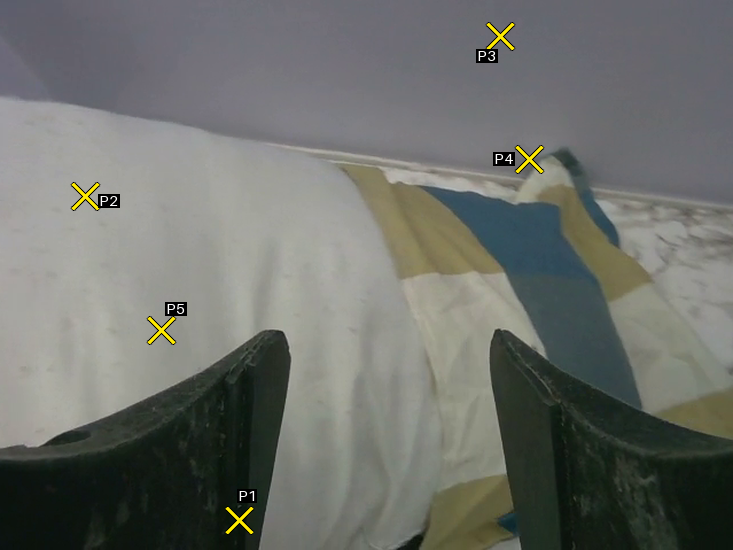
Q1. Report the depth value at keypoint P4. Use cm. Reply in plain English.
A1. Approximately 68.7 cm.

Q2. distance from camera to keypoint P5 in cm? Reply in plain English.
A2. I'd estimate 21.4 cm.

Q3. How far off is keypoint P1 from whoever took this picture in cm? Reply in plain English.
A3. Keypoint P1 sits about 10.8 cm away.

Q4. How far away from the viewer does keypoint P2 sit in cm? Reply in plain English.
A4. It's roughly 23.1 cm from the lens.

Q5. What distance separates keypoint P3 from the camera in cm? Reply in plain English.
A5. The camera is 54.1 cm from keypoint P3.

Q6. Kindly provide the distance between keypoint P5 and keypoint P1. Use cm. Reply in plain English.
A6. I'd say 12.4 cm.

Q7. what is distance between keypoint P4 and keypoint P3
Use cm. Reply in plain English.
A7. Straight line: 19.6 cm.

